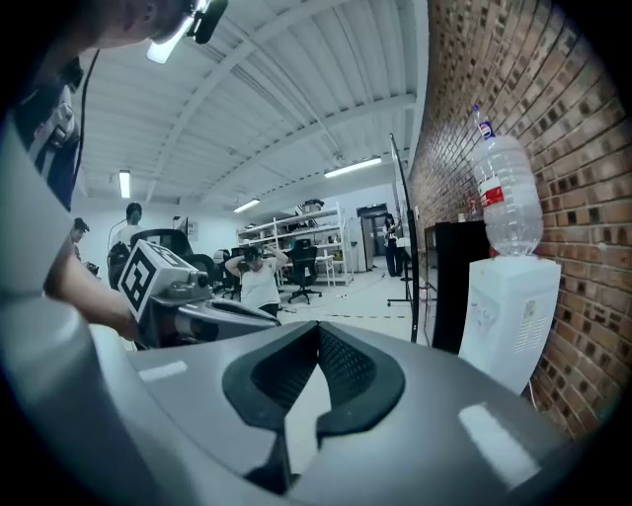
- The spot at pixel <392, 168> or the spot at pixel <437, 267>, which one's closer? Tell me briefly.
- the spot at pixel <437, 267>
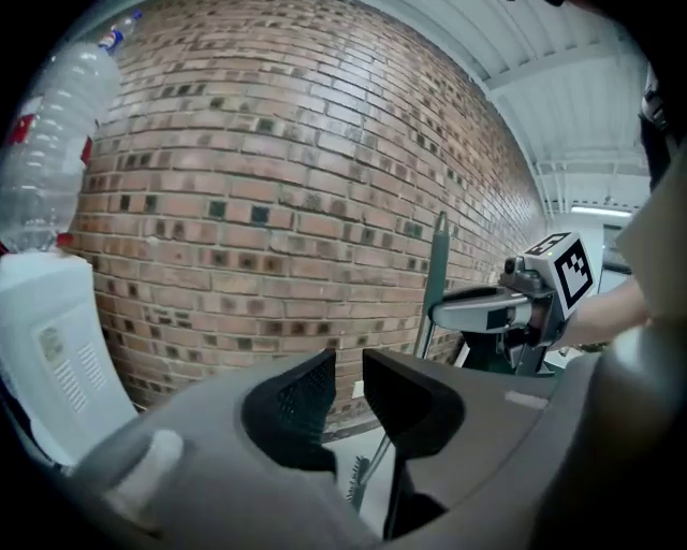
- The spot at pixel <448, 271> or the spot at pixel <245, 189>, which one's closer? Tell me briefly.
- the spot at pixel <245, 189>
